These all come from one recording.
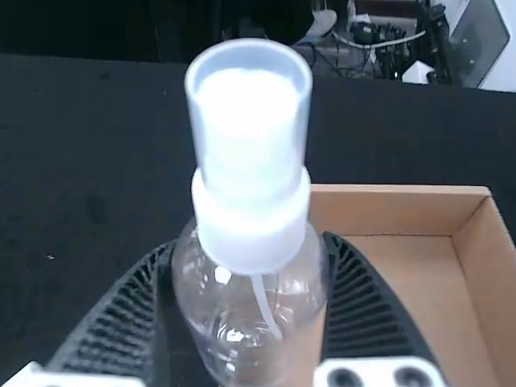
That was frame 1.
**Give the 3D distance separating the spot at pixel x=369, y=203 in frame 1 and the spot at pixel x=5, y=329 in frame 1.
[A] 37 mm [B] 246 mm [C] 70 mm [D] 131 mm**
[B]

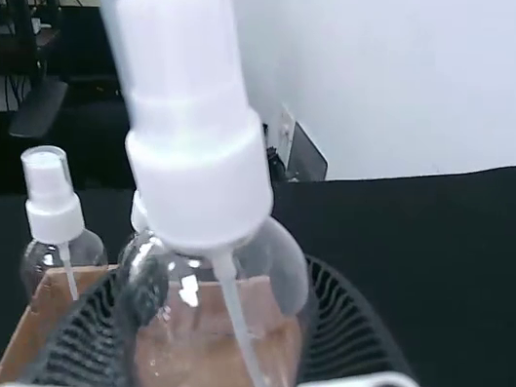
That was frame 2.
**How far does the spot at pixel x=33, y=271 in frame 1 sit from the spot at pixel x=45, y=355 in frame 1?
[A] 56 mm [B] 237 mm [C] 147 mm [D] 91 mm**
[A]

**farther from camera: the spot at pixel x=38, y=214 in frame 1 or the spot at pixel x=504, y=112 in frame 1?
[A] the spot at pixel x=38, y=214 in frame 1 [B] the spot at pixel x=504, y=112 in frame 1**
[B]

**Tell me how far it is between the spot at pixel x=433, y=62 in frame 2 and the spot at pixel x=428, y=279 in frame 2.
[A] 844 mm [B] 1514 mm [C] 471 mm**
[C]

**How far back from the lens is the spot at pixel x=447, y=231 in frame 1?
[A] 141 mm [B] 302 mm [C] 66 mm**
[B]

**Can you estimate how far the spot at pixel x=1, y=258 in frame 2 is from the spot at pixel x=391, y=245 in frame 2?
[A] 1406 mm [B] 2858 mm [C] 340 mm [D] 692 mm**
[C]

